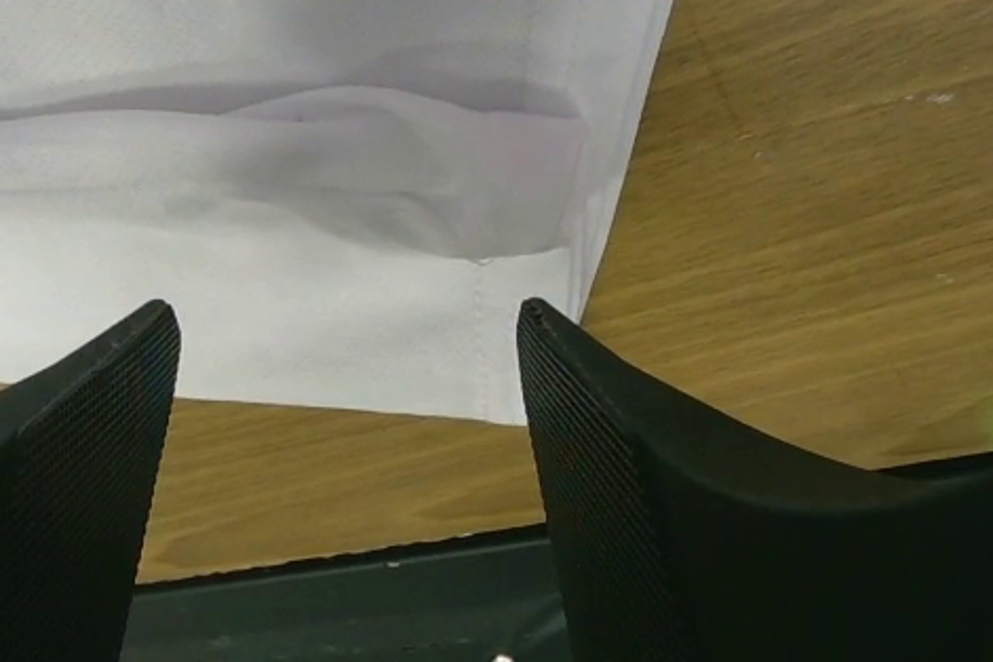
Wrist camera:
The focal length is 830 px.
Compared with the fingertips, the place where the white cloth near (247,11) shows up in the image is higher.
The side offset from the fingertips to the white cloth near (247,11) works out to 1.6 cm left.
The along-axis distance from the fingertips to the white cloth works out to 3.8 cm.
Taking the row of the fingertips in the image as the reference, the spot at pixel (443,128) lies above it.
